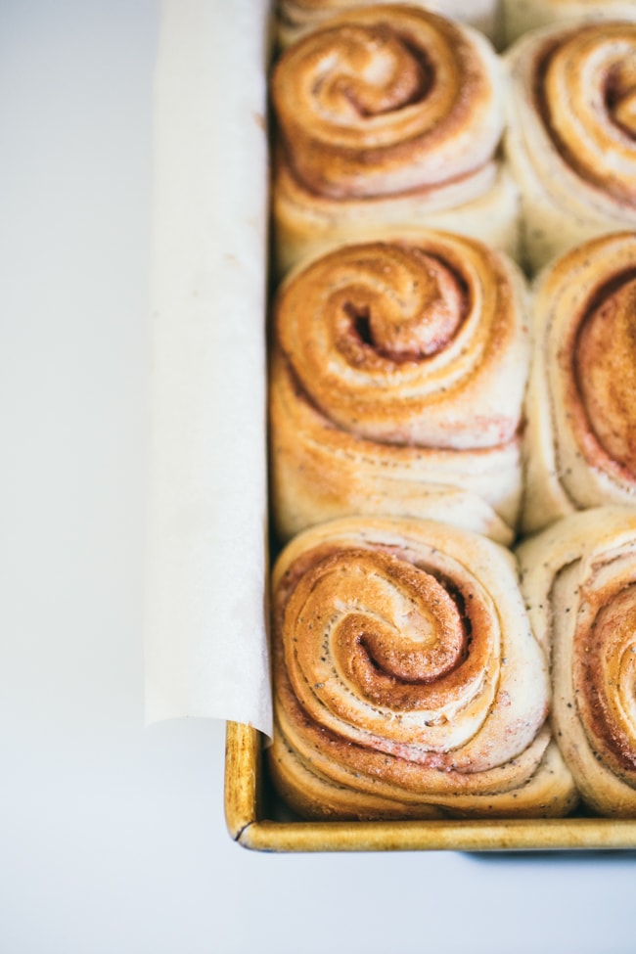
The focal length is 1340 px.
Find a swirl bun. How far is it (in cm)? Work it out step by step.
Position in the image: (399, 385)
Opposite edges: (364, 511), (440, 235)
Apparent span = √((440 − 364)² + (511 − 235)²) = 286 px
Actual span ≈ 8.3 cm
Depth = focal length × actual span / apparent span = 1340 × 8.3 / 286 = 38.9 cm
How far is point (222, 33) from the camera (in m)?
0.43
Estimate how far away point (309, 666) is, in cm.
35.8
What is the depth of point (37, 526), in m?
0.45
